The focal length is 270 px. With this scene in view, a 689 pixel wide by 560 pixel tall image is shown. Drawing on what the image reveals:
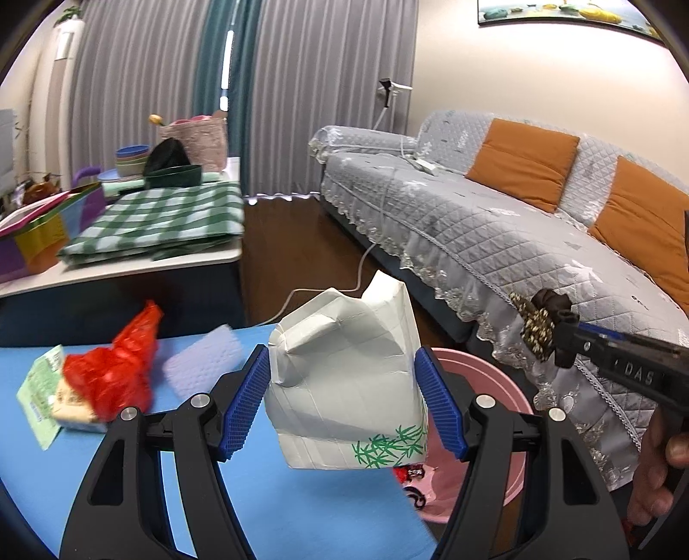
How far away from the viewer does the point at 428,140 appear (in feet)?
5.153

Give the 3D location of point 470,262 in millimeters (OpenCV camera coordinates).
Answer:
(311, -45, 601)

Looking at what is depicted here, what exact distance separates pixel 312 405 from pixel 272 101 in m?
2.136

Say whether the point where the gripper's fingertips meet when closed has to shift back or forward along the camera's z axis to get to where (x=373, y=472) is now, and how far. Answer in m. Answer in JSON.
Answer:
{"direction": "forward", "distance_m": 0.049}

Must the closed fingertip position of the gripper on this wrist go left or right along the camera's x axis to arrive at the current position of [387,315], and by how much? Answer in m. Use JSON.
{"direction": "right", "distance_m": 0.018}

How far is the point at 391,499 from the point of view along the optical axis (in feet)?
0.516

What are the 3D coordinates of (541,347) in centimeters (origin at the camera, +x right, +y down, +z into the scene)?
(15.1, 5.1, 15.8)

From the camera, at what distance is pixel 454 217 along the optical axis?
63.9 centimetres

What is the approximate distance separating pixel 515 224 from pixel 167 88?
222.5 centimetres

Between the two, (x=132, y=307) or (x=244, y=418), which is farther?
(x=132, y=307)

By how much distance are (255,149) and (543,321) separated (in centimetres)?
210.5

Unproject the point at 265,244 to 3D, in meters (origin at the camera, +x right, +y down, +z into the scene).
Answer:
(-0.389, -0.177, 1.255)

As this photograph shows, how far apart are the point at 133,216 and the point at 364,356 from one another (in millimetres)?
415

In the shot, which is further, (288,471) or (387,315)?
(288,471)

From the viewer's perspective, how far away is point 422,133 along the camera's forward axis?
64.07 inches

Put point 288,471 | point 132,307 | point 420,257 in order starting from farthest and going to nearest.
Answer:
1. point 420,257
2. point 132,307
3. point 288,471

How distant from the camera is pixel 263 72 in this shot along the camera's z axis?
1450 millimetres

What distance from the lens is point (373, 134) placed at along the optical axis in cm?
155.2

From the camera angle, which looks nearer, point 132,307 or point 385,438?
point 385,438

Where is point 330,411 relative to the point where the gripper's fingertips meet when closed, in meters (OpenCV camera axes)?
(-0.006, 0.024, -0.022)

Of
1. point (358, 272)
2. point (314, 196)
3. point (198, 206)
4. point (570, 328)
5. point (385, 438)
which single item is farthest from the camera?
point (314, 196)

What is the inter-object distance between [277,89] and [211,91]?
0.508 metres

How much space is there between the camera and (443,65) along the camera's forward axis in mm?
1422

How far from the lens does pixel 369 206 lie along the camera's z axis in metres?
1.064

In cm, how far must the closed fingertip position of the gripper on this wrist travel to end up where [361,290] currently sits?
85.0

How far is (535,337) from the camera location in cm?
16.1

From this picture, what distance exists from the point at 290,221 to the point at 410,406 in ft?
5.169
